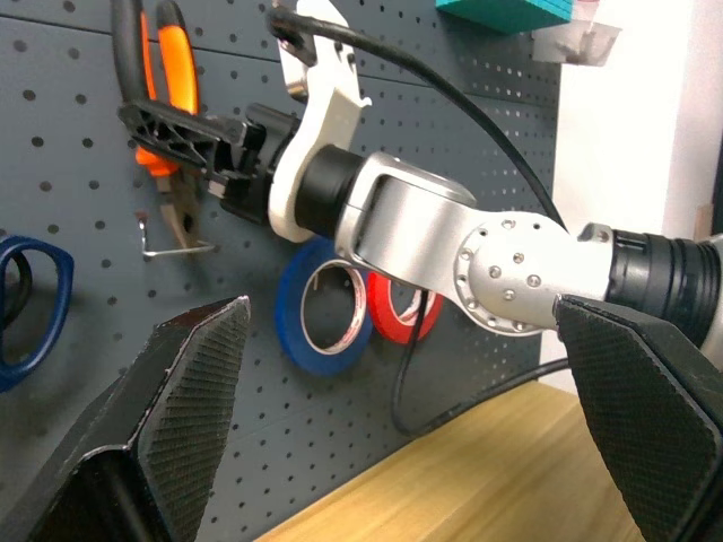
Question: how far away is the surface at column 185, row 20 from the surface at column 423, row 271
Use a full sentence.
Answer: The straight-line distance between the surface at column 423, row 271 and the surface at column 185, row 20 is 22.6 cm.

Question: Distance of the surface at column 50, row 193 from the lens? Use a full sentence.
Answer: By my estimate, the surface at column 50, row 193 is 24.9 cm from the camera.

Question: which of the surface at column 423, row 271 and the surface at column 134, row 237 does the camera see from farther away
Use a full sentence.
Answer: Between the surface at column 423, row 271 and the surface at column 134, row 237, the object deeper in the scene is the surface at column 134, row 237.

